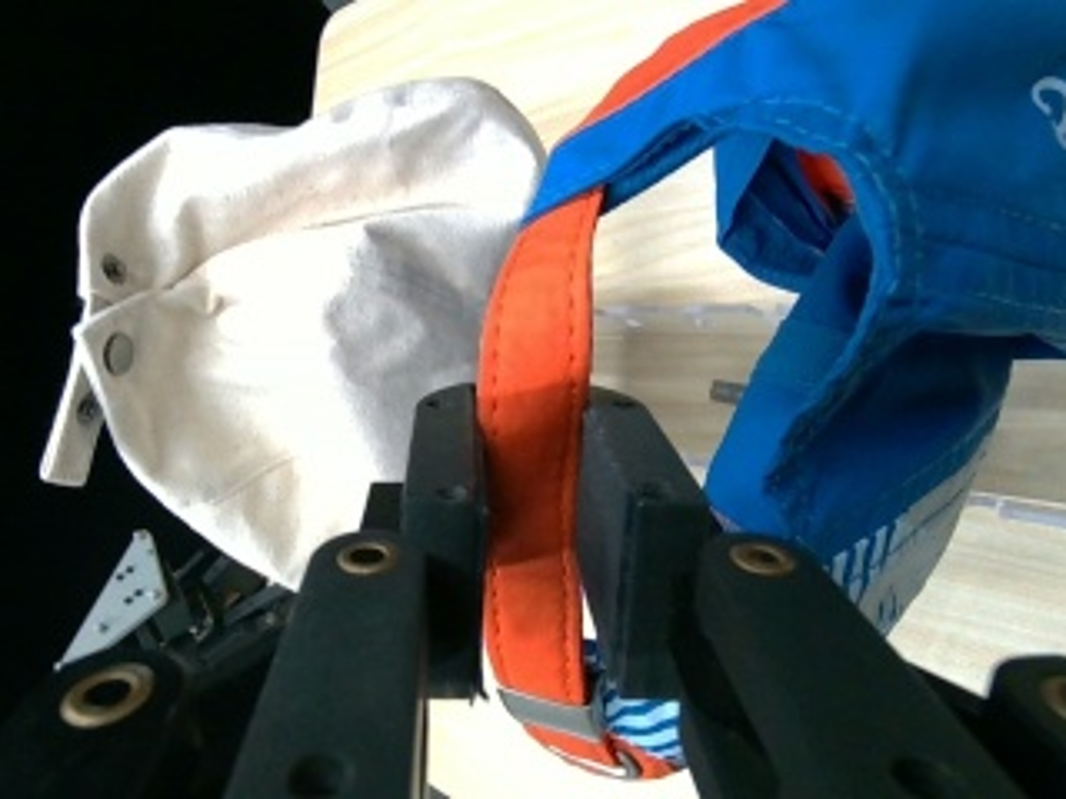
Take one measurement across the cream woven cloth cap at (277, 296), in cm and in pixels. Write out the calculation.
Physical size ≈ 14.3 cm
Edge pixels: (203, 532), (337, 107)
Size in the image = √((337 − 203)² + (532 − 107)²) = 446 px
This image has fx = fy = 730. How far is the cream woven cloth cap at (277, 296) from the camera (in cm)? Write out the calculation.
Distance from the camera = focal length × physical size / size in the image = 730 × 14.3 / 446 = 23.4 cm
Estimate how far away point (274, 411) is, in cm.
24.1
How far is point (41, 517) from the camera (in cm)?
95.7
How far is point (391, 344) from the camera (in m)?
0.223
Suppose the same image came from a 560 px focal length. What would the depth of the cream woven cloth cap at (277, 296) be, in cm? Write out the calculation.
Distance from the camera = focal length × physical size / size in the image = 560 × 14.3 / 446 = 18.0 cm
